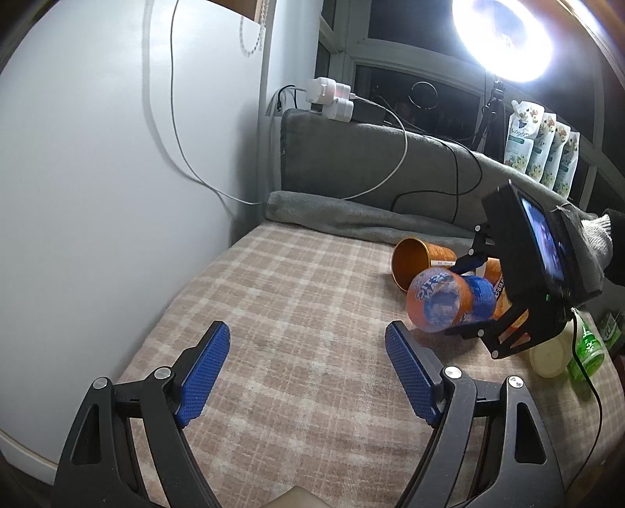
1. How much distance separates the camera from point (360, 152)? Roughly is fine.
15 inches
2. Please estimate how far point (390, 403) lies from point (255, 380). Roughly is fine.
5 inches
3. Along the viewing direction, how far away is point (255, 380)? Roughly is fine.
7 inches
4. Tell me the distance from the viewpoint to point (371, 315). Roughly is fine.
11 inches
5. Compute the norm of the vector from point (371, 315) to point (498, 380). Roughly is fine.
7 inches
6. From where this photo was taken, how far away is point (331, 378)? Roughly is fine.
8 inches
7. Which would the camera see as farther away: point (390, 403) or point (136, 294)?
point (136, 294)
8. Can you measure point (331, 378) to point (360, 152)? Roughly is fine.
14 inches
